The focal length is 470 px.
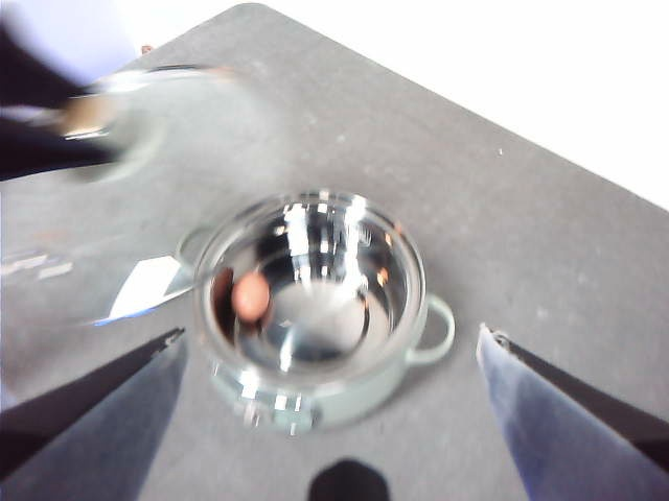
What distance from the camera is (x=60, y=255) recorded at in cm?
64.1

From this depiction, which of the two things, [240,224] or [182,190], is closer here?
[240,224]

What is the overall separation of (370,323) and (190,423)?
0.756ft

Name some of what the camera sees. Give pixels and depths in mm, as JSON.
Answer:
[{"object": "egg", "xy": [250, 295], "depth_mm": 519}]

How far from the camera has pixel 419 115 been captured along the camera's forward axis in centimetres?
79.9

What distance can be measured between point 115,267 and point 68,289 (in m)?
0.061

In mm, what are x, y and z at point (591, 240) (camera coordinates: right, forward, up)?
(345, 658, 11)

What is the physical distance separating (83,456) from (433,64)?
2.710 feet

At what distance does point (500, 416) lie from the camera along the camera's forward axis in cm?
12.1

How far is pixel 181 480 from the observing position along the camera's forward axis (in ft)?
1.614

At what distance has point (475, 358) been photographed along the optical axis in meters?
0.566

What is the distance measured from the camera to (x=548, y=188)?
2.330 feet

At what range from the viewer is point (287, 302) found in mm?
587

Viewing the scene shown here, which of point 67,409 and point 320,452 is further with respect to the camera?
point 320,452

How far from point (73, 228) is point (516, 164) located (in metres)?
0.662

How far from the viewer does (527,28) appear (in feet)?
2.134

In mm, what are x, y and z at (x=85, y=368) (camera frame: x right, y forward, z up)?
(-302, 556, -141)

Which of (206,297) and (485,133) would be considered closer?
(206,297)
